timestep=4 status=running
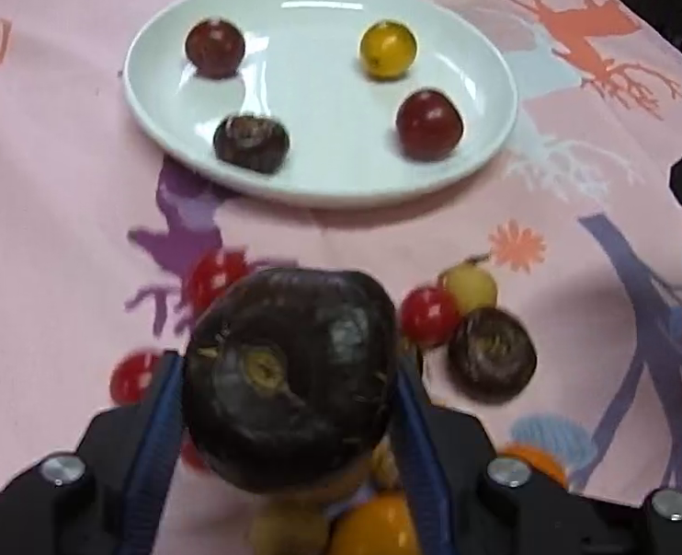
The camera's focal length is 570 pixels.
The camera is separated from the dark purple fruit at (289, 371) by 10 cm.
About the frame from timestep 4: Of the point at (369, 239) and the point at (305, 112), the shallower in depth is the point at (369, 239).
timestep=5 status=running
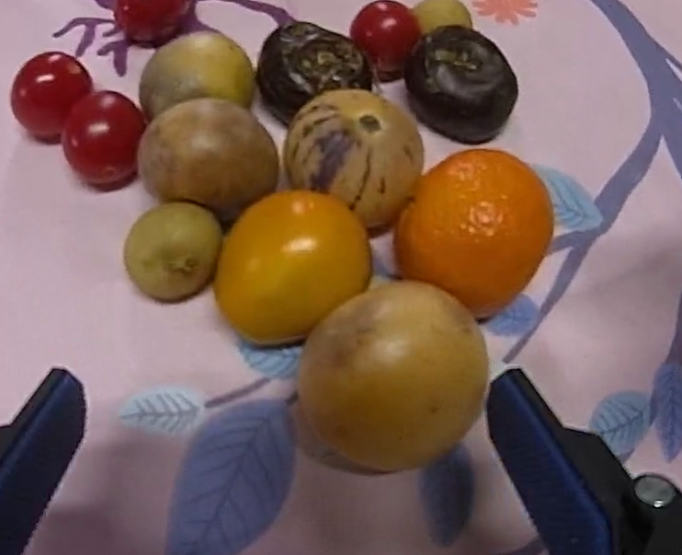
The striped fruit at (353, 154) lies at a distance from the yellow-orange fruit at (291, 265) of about 4 cm.
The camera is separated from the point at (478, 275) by 14 cm.
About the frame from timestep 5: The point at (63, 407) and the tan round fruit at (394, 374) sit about 7 cm from each other.
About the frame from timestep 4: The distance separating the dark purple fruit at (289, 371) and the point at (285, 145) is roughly 22 cm.
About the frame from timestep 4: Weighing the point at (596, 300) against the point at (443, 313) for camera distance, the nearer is the point at (443, 313).
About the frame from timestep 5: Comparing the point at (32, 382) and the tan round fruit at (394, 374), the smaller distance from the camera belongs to the tan round fruit at (394, 374).
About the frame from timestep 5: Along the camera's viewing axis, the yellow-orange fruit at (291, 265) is 13 cm out.
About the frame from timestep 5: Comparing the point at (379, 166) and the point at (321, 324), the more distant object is the point at (379, 166).
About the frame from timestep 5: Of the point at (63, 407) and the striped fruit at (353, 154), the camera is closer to the point at (63, 407).
